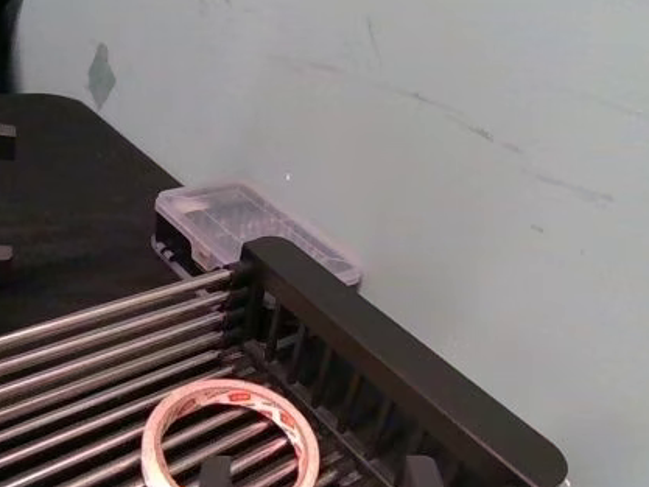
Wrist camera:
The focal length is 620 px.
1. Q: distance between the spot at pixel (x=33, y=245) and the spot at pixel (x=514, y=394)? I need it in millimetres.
378 mm
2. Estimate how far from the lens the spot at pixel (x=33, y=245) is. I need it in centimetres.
48 cm
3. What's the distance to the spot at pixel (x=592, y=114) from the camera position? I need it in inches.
12 in
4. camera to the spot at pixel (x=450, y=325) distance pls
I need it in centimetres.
41 cm
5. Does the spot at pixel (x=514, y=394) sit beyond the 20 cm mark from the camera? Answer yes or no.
Yes
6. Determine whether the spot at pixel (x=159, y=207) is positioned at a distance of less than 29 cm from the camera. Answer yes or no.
No
